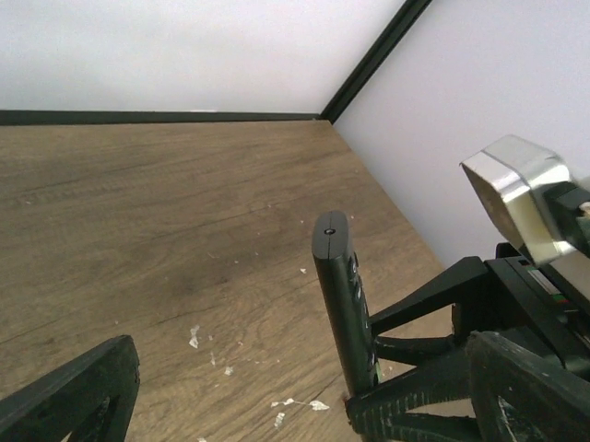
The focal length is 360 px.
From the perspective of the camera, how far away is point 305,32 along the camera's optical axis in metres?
0.587

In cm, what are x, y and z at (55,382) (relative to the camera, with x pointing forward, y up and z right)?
(7.1, -3.2, -4.8)

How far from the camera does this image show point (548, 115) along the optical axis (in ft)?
1.900

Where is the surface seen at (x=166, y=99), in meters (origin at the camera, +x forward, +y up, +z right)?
(0.533, 0.185, -0.196)

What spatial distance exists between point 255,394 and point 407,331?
0.855ft

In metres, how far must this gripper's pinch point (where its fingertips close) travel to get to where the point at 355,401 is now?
0.073

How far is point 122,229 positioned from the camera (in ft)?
1.225

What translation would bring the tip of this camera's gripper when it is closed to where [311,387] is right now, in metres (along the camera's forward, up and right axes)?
(0.290, -0.140, 0.013)

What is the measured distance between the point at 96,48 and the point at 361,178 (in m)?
0.481

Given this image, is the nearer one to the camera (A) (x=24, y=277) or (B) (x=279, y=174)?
(A) (x=24, y=277)

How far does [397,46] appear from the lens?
716 mm

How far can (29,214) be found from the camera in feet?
1.090

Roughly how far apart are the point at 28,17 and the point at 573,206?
1.518 feet

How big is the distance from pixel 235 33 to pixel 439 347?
19.06 inches

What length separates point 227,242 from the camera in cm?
43.8

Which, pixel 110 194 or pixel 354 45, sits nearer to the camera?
pixel 110 194

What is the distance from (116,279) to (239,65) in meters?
0.381

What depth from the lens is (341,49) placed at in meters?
0.677

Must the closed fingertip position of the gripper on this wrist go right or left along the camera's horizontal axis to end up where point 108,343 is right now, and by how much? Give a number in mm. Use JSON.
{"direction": "left", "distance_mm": 48}

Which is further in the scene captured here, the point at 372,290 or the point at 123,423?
the point at 372,290

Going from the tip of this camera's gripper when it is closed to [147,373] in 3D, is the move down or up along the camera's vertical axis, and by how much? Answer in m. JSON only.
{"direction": "down", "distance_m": 0.094}

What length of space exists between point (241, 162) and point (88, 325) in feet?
1.026

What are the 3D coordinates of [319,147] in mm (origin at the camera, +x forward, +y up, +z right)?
(694, 147, 40)

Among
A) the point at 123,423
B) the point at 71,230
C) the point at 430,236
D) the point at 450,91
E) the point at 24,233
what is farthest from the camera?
the point at 430,236

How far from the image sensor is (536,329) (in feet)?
0.463

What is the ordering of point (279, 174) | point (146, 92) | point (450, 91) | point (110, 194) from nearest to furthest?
point (110, 194) < point (146, 92) < point (279, 174) < point (450, 91)

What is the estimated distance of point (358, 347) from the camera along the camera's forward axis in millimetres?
142
